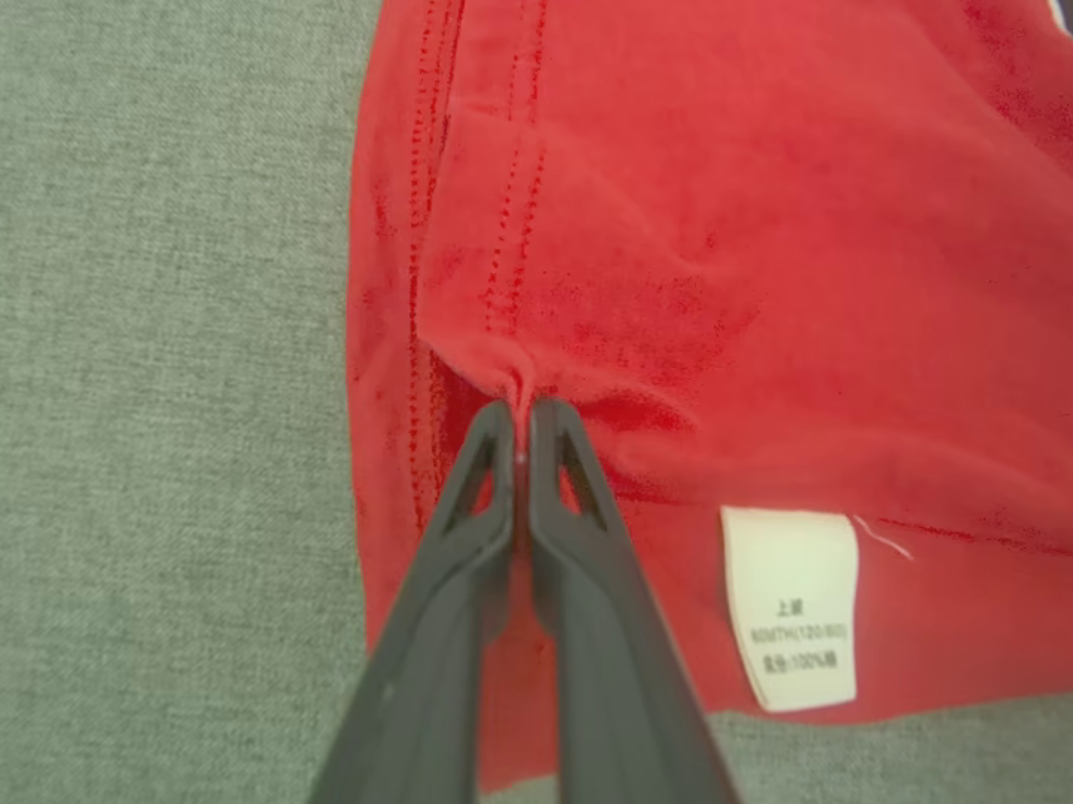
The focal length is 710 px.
In the real world, the longest dimension of the white care label is about 36 millimeters.
The distance between the lens and the white care label is 134 millimeters.
The red garment has a depth from the camera of 149 millimeters.
